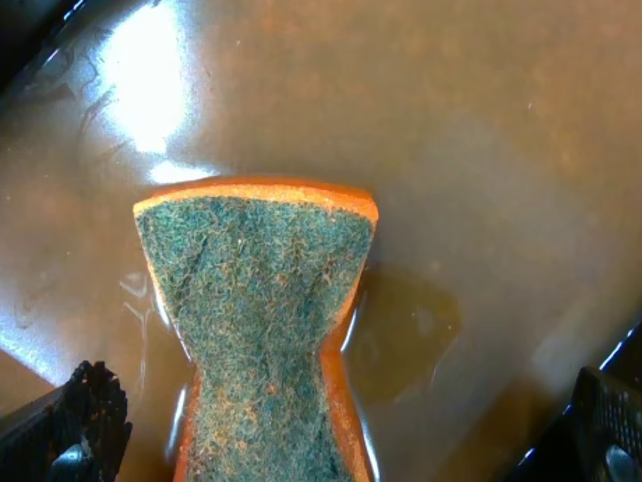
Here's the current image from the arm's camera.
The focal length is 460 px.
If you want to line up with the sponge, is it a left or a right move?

left

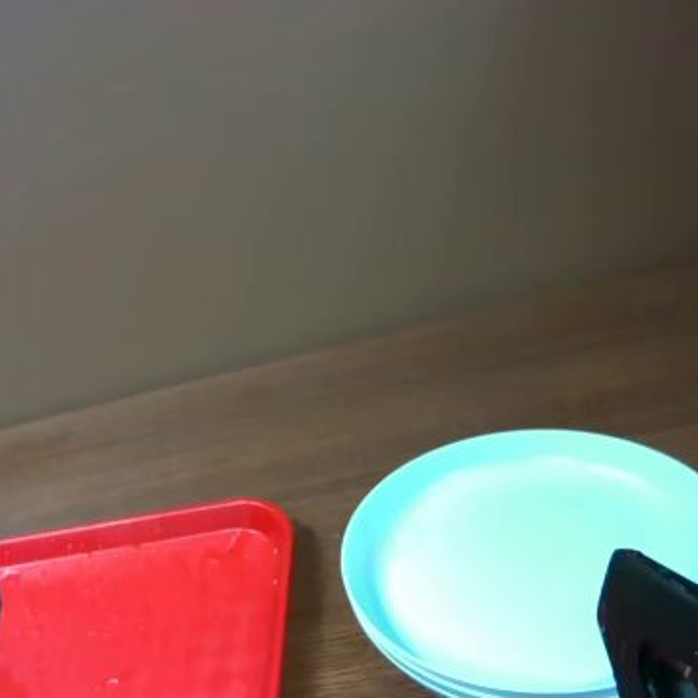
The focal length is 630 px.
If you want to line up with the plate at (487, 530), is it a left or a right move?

right

